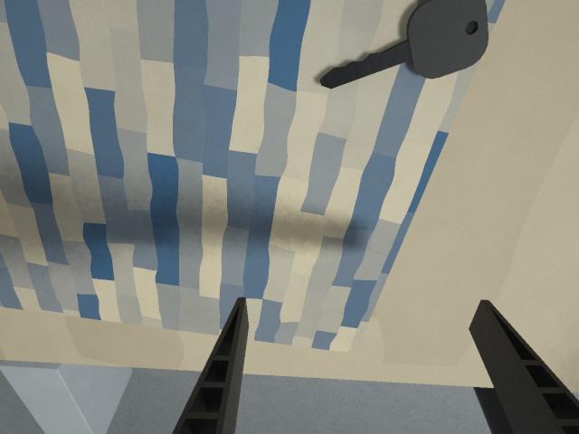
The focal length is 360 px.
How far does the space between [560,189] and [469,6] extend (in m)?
0.09

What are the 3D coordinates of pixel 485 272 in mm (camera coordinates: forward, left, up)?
(182, -99, -28)

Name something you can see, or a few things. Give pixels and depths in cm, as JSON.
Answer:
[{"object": "key", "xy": [427, 43], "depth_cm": 12.1}]

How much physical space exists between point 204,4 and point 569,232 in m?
0.18

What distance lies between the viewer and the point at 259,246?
177mm

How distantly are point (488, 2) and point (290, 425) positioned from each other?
2360 mm

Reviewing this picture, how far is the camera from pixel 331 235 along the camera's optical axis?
6.75 inches

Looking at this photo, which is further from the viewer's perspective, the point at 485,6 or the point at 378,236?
the point at 378,236

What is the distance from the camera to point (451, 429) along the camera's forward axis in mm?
2051

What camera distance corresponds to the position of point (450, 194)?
158 mm

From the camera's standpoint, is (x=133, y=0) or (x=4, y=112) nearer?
(x=133, y=0)

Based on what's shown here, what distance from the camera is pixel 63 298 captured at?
20.4cm

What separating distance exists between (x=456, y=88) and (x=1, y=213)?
0.21 metres

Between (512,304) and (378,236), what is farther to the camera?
(512,304)

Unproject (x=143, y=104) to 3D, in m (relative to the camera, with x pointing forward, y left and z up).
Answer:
(0.140, 0.056, 0.043)

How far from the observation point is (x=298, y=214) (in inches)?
6.51

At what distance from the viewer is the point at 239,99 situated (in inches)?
5.40

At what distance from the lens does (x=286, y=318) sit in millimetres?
206
